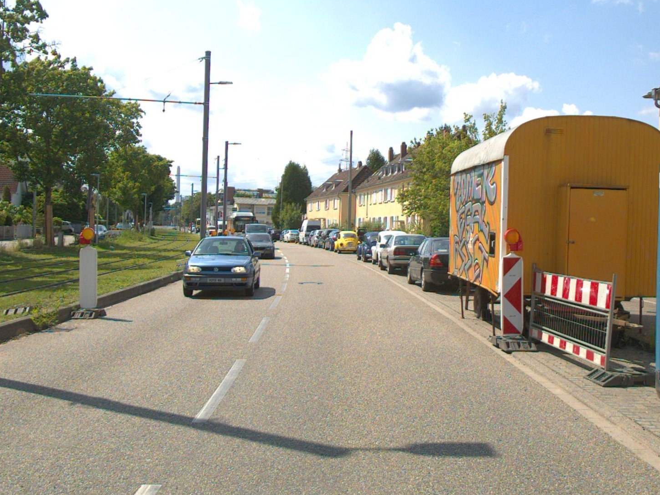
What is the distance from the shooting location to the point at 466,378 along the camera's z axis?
783 cm

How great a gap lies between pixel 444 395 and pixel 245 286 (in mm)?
11368

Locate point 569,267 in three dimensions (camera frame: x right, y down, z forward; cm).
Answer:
(322, 25, 977)

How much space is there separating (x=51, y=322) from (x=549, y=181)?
7.99 meters

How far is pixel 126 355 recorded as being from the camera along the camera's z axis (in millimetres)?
9215

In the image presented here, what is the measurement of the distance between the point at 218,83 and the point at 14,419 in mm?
32956

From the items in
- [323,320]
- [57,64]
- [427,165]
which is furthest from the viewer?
[427,165]

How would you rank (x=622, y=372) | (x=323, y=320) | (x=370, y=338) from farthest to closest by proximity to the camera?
(x=323, y=320), (x=370, y=338), (x=622, y=372)

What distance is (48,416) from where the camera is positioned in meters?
6.22

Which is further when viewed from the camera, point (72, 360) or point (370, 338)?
point (370, 338)

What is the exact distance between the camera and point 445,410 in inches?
251

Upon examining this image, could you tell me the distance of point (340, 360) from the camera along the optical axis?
8923 millimetres

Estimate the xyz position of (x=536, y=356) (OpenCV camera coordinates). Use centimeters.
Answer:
(255, 128, 904)

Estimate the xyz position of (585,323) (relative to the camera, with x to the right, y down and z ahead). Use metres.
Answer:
(3.50, 0.99, 9.95)

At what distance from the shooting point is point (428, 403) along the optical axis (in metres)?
6.68

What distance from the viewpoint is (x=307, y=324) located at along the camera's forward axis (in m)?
12.5

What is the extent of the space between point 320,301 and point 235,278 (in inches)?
103

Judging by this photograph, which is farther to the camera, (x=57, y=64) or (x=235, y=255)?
(x=57, y=64)

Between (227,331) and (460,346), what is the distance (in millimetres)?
3606

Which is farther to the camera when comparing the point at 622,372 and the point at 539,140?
the point at 539,140

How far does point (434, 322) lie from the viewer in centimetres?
1253

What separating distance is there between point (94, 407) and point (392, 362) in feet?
11.7

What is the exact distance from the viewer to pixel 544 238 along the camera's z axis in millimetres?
10153
